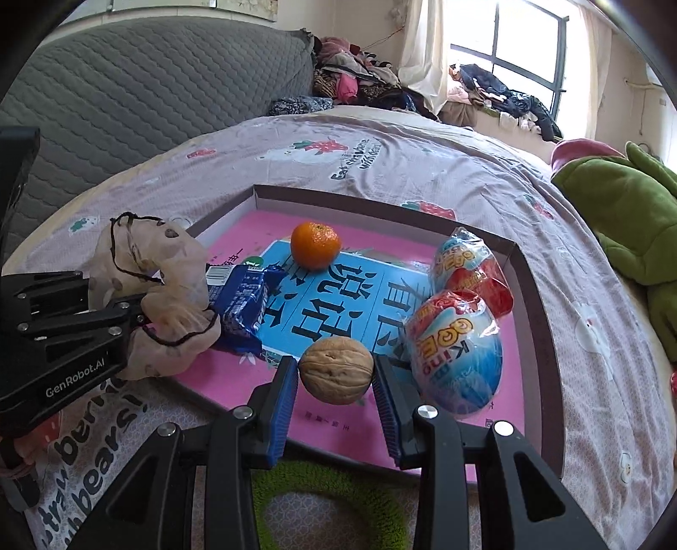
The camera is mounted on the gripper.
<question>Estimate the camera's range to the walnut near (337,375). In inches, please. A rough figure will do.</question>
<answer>From the lens, the walnut near (337,375) is about 4 in away.</answer>
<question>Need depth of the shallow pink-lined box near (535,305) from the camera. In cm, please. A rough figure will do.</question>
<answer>The shallow pink-lined box near (535,305) appears at a camera distance of 16 cm.</answer>
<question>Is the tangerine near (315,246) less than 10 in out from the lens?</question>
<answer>yes</answer>
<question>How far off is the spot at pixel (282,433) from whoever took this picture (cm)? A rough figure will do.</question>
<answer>The camera sees the spot at pixel (282,433) at a depth of 8 cm.</answer>
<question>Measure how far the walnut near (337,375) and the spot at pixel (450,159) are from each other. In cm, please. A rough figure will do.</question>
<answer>From the walnut near (337,375) to the spot at pixel (450,159) it is 55 cm.</answer>
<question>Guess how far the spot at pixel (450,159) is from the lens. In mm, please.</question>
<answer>The spot at pixel (450,159) appears at a camera distance of 473 mm.</answer>
